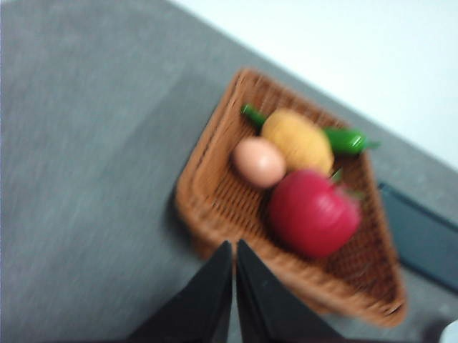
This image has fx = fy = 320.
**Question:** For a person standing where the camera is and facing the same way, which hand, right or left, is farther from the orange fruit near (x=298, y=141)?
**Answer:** Left

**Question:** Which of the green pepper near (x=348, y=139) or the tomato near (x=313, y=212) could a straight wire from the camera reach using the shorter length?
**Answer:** The tomato

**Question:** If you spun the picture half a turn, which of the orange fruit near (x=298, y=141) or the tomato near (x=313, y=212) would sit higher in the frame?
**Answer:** The tomato

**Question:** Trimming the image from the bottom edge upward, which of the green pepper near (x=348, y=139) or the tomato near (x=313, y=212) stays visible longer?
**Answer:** The green pepper

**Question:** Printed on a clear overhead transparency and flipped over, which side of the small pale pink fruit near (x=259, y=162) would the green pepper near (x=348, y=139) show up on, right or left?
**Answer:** Left

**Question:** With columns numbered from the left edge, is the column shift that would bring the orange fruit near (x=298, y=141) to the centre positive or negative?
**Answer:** Negative

